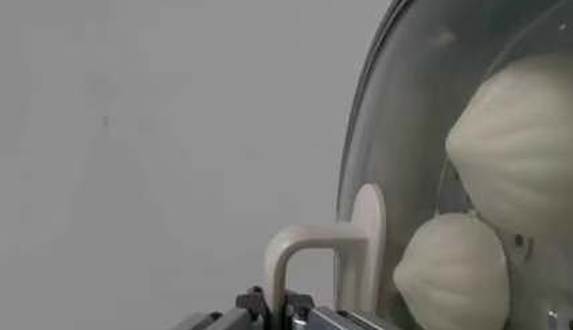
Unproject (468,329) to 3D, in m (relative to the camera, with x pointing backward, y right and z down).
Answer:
(-0.239, 0.098, 0.088)

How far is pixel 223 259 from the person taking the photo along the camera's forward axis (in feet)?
1.712

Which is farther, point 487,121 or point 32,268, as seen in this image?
point 32,268

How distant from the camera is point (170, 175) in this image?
515mm

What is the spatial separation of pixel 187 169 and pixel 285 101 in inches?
5.57

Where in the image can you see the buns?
[549, 147]

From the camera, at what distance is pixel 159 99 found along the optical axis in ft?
1.687

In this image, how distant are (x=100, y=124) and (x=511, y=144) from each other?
1.461 ft

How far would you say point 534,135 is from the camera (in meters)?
0.176

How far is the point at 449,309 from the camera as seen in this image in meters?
0.241

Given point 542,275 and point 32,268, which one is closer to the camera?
point 542,275

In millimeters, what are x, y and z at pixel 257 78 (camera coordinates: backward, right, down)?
(-531, -36, -101)

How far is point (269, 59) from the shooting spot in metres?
0.533

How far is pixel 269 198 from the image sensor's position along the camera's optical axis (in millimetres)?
530

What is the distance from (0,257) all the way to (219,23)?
0.376 metres

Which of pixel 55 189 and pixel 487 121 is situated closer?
pixel 487 121

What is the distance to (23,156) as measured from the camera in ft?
1.603

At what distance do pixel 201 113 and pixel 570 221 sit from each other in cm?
41.0
